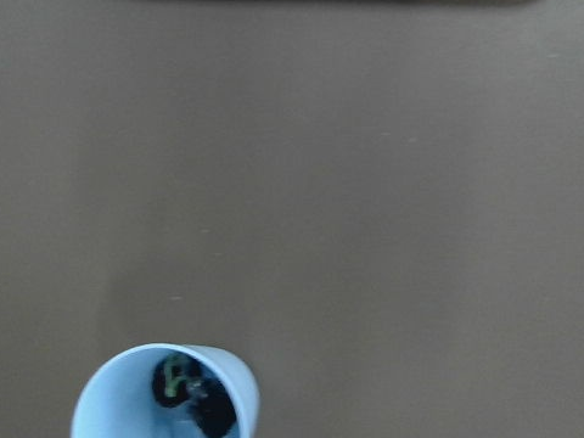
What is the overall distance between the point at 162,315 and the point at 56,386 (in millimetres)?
78

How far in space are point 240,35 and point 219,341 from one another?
189mm

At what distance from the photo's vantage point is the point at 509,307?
1.052 ft

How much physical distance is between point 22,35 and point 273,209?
209 mm

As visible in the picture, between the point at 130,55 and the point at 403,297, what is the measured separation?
228 mm

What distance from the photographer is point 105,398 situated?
0.930ft

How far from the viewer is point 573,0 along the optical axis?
0.33 metres

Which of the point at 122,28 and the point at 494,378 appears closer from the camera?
the point at 494,378

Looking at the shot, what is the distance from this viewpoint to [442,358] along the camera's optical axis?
0.32 m

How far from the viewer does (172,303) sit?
0.34 m

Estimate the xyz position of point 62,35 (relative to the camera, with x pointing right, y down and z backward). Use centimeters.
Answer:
(-15.3, -12.2, -36.3)

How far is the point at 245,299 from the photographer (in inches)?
13.19

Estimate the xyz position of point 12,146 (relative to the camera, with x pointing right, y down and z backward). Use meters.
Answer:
(-0.183, -0.047, -0.359)

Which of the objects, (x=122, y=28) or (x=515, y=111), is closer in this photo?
(x=515, y=111)

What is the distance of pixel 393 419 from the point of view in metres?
0.32

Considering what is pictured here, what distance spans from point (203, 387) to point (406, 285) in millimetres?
129

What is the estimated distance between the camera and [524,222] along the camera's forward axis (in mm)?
324

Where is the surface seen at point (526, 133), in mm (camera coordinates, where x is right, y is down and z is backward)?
(135, -50, -329)

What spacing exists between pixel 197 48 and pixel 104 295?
166mm

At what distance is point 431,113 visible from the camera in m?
0.34

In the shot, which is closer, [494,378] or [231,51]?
[494,378]
